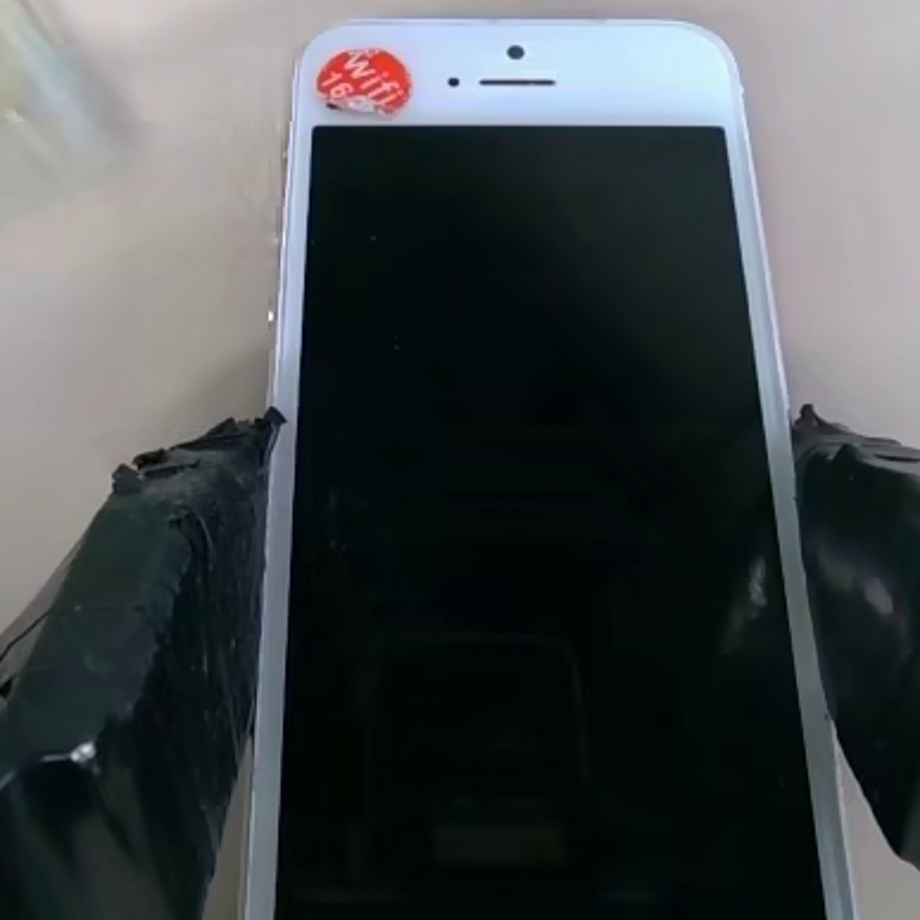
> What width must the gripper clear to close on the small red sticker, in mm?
That'd be about 12 millimetres.
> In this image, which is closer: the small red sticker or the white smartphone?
The white smartphone.
